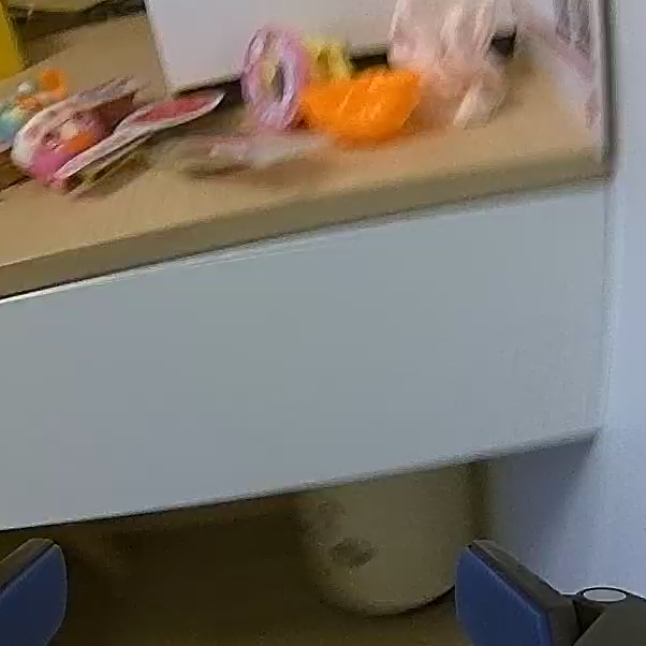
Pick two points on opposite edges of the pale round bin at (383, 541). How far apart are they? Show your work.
Physical size ≈ 23.5 cm
Edge pixels: (307, 559), (472, 530)
Apparent size = √((472 - 307)² + (559 - 530)²) = 168 px
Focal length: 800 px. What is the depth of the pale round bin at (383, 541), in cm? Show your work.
Distance = focal length · physical size / apparent size = 800 · 23.5 / 168 = 111.9 cm
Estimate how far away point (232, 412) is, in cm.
44.3
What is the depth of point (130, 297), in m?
0.40
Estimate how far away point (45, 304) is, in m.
0.40
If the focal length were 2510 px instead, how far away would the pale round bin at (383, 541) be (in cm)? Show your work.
Distance = focal length · physical size / apparent size = 2510 · 23.5 / 168 = 351.1 cm
